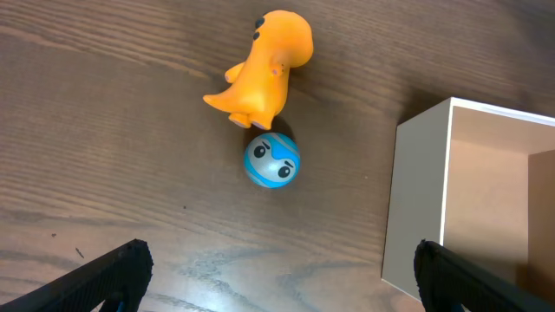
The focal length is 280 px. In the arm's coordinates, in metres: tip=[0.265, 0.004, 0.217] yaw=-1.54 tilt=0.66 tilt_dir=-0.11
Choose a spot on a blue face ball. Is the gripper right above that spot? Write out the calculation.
Blue face ball: pixel (272, 157)
Going straight down, the gripper lands at: (255, 225)
Error right in the picture ≈ 0.012 m
Error up in the picture ≈ 0.067 m
Picture right, in the arm's axes = (cos(yaw), sin(yaw)) = (cos(-1.54), sin(-1.54)) = (0.031, -1.000)
Picture up, in the arm's axes = (-sin(yaw), cos(yaw)) = (1.000, 0.031)
Move = error right × picture right + error up × picture up = 0.012 × (0.031, -1.000) + 0.067 × (1.000, 0.031) = (0.067, -0.010) m
New position = tip + move = (0.265, 0.004) + (0.067, -0.010) = (0.332, -0.006) m
Length of the move = √(0.067² + (-0.010)²) = 0.068 m
Lined up (within 0.02 m)? 0.068 ≥ 0.02, so no
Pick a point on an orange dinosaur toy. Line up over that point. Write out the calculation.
Orange dinosaur toy: pixel (253, 99)
Going straight down, the gripper lands at: (255, 225)
Error right in the picture ≈ -0.008 m
Error up in the picture ≈ 0.125 m
Picture right, in the arm's axes = (cos(yaw), sin(yaw)) = (cos(-1.54), sin(-1.54)) = (0.031, -1.000)
Picture up, in the arm's axes = (-sin(yaw), cos(yaw)) = (1.000, 0.031)
Move = error right × picture right + error up × picture up = -0.008 × (0.031, -1.000) + 0.125 × (1.000, 0.031) = (0.125, 0.012) m
New position = tip + move = (0.265, 0.004) + (0.125, 0.012) = (0.390, 0.016) m
Length of the move = √(0.125² + 0.012²) = 0.126 m
Lined up to begin with (within 0.02 m)? 0.126 ≥ 0.02, so no
